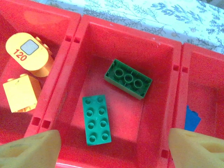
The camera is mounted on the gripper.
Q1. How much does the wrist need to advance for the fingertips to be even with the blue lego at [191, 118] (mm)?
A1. Approx. 74 mm.

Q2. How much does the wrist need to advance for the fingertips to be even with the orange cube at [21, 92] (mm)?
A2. Approx. 80 mm.

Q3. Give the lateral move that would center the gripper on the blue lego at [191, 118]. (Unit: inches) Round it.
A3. Right by 4 in.

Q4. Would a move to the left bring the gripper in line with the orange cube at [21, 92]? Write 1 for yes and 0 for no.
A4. 1

